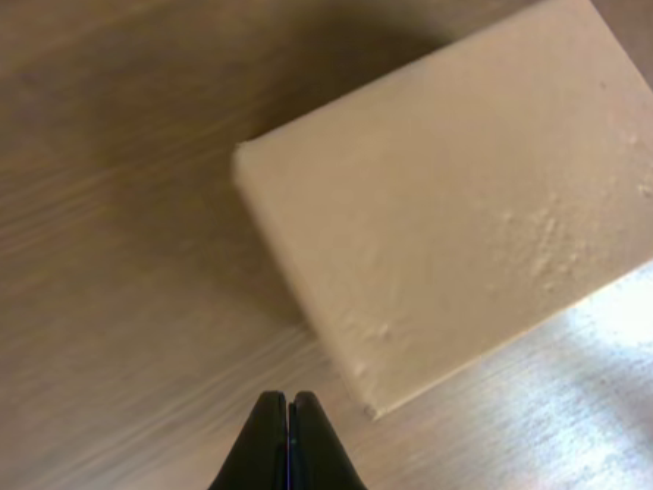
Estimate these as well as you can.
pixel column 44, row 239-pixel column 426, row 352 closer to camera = Pixel column 426, row 352
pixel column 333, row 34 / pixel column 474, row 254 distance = 18.9 cm
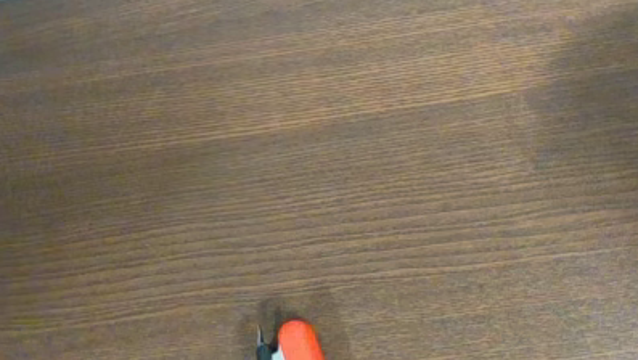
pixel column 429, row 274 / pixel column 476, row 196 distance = 5.3 cm
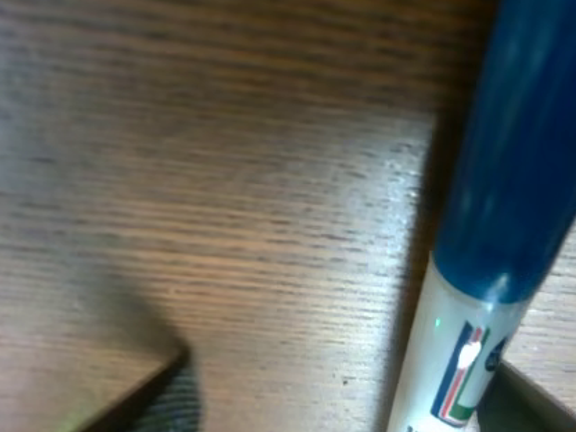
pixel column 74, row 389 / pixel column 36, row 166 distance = 6.9 cm
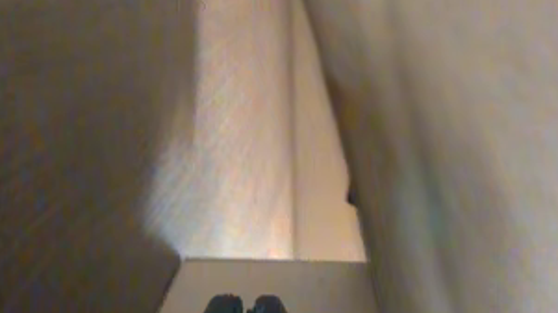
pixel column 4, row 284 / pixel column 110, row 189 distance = 6.2 cm
